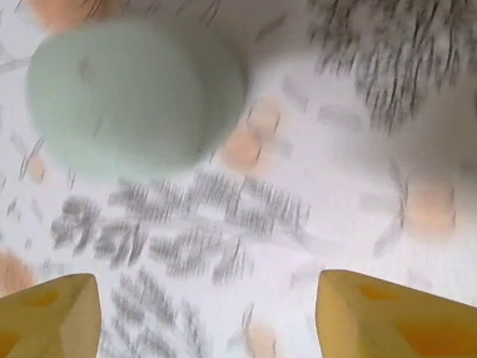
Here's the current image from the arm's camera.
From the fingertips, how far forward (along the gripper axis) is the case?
1.5 in
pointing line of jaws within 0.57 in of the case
no
